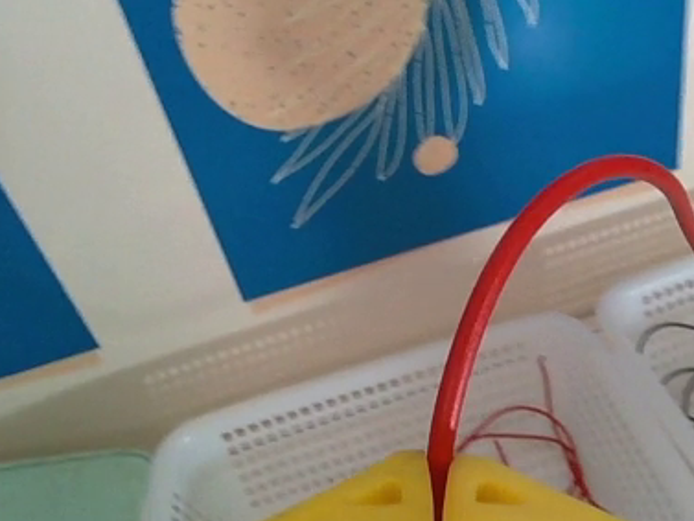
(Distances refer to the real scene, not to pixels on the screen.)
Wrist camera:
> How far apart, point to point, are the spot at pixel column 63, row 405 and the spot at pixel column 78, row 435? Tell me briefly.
approx 3.9 centimetres
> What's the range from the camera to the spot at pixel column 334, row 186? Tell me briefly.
About 59.0 centimetres.
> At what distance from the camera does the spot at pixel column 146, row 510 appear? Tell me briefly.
Around 52.5 centimetres.
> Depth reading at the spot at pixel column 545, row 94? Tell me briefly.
Somewhere near 57.3 centimetres.
